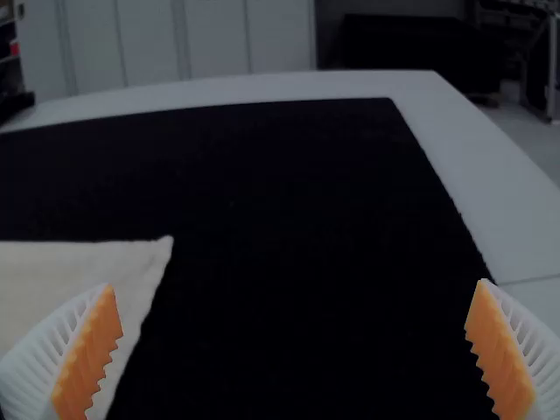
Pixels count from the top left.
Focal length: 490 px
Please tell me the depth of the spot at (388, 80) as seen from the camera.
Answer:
40.1 inches
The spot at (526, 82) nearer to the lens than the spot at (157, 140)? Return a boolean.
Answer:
false
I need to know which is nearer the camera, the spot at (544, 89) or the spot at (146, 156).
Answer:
the spot at (146, 156)
